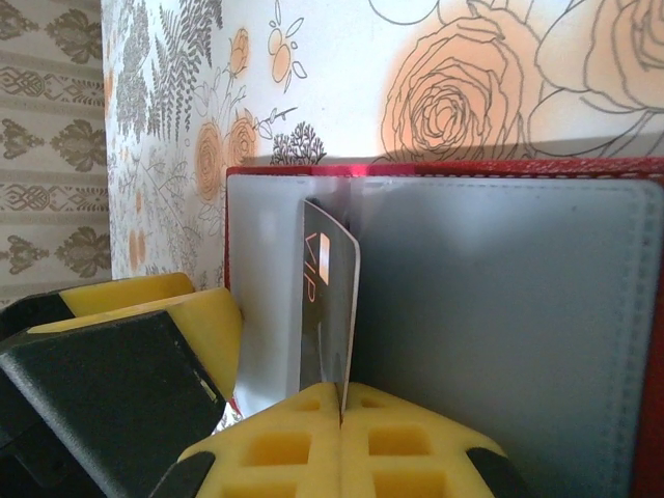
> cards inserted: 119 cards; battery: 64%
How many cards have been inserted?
119 cards
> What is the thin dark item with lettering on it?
It is a card marked VIP.
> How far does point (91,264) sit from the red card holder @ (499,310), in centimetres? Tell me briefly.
Straight line: 59.3 cm.
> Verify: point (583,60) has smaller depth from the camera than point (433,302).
Yes
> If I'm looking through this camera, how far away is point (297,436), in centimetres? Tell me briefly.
The camera is 7.1 cm from point (297,436).
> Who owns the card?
Can't tell from the photo.
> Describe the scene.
Yellow and black gripper fingers hold a dark card upright over an open holder with red edges and clear plastic pockets. The holder lies on a white surface printed with orange roses and dark leafy outlines. Another patterned surface in beige and brown shows at the left.
